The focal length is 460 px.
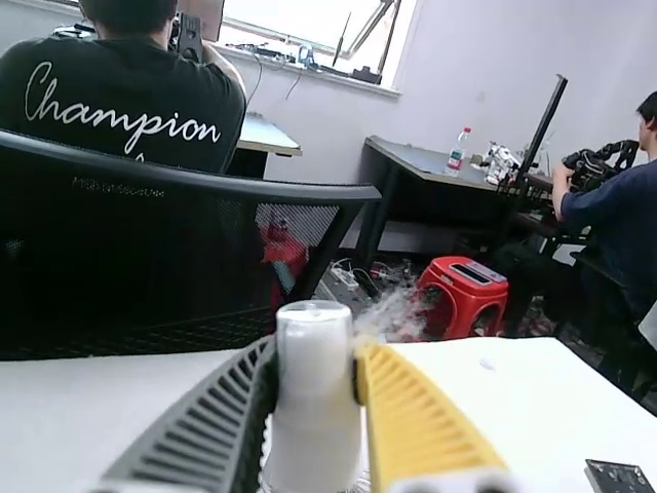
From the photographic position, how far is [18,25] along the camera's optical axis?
1529 mm

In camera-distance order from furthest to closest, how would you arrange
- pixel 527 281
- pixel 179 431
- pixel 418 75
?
pixel 418 75 > pixel 527 281 > pixel 179 431

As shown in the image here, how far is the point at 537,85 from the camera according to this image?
7.769 feet

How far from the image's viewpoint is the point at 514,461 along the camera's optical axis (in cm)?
45.4

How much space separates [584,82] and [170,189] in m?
2.57

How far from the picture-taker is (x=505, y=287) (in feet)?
5.39

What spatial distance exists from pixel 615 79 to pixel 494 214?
1.03m

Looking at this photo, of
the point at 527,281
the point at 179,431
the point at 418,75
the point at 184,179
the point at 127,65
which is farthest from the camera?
the point at 418,75

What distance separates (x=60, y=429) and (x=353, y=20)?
2055mm

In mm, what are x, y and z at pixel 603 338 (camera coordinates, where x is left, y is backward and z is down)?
(-943, -1602, 310)

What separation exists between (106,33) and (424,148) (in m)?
1.80

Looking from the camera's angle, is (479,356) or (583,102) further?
(583,102)

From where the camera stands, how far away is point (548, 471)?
45.3cm

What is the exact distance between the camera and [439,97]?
2242mm

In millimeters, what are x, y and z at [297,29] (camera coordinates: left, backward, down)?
(139, -2003, -944)

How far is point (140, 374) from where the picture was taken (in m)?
0.44

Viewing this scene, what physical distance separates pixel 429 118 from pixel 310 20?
724 millimetres

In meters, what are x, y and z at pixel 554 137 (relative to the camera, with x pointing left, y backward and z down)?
(-1.226, -2.529, -0.605)

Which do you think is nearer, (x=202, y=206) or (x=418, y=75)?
(x=202, y=206)

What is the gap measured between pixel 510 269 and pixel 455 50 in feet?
3.55

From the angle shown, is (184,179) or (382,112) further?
(382,112)

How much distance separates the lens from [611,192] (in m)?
1.48

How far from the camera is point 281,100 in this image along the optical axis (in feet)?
6.68
